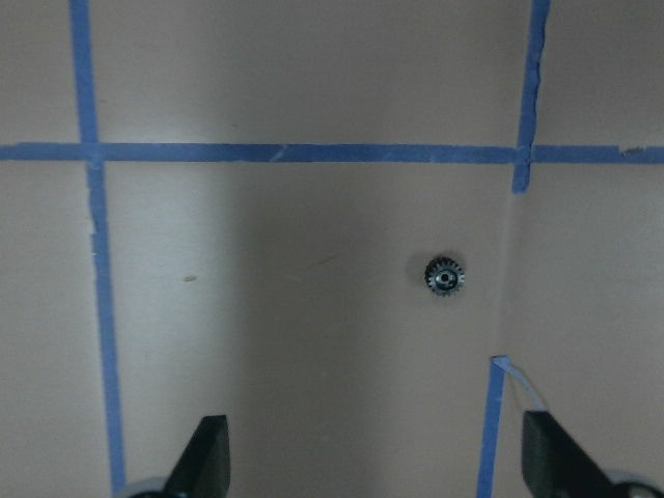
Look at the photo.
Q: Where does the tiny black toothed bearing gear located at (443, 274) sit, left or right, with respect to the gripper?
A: right
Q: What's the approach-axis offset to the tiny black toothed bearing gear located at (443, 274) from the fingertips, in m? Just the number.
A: 0.130
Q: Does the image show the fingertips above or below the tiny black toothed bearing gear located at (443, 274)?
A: below
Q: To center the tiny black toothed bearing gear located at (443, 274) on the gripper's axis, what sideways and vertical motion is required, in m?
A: right 0.051, then up 0.029
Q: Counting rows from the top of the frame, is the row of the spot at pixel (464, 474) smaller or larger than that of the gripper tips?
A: larger
